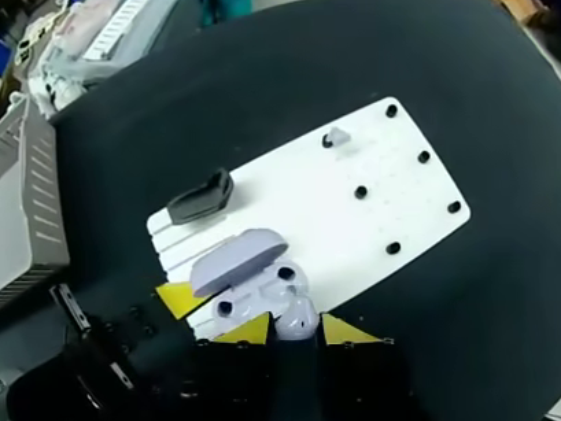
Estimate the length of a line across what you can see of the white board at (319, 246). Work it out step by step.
True size ≈ 15.9 cm
Opposite edges: (268, 153), (349, 299)
Apparent size = √((349 − 268)² + (299 − 153)²) = 167 px
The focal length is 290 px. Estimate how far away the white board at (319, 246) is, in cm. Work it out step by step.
Depth = focal length × true size ÷ apparent size = 290 × 15.9 ÷ 167 = 27.6 cm
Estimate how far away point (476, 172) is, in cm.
28.4
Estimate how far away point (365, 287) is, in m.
0.250
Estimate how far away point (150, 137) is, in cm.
30.0
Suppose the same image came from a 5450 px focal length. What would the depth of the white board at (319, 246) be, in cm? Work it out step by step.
Depth = focal length × true size ÷ apparent size = 5450 × 15.9 ÷ 167 = 518.9 cm
